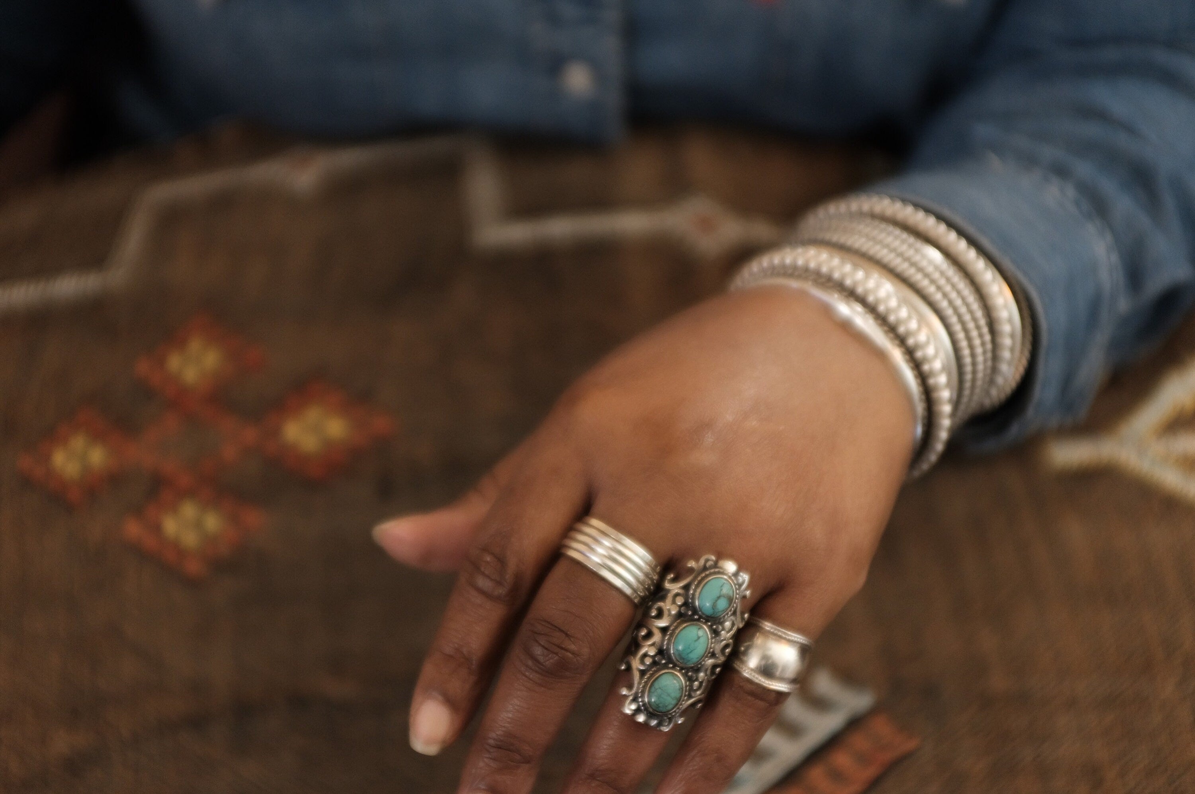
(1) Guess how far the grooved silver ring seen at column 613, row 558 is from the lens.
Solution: 233 mm
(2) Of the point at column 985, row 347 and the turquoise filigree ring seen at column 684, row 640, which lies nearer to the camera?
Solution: the turquoise filigree ring seen at column 684, row 640
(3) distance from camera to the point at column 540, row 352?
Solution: 335 mm
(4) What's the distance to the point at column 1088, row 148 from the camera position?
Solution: 305 mm
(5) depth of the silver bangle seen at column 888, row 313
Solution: 262 mm
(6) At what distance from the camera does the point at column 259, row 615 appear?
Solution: 299 mm
